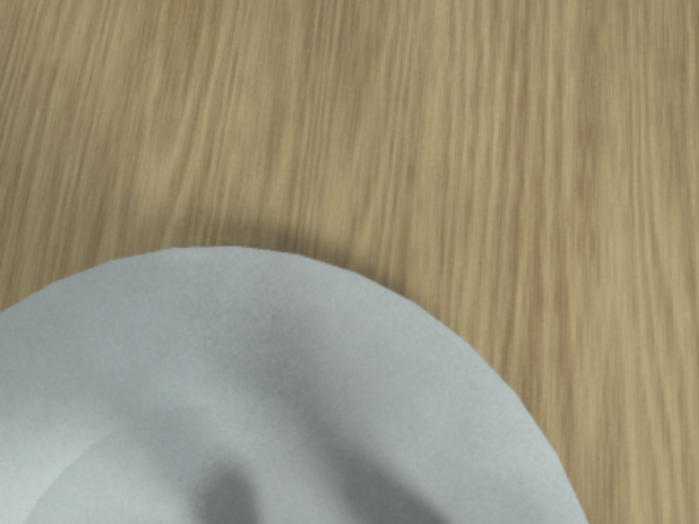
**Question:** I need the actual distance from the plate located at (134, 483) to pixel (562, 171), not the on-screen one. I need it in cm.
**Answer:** roughly 15.2 centimetres

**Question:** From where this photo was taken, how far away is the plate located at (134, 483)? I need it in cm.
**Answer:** roughly 13.8 centimetres

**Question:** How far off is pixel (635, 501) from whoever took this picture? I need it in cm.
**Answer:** roughly 13.8 centimetres

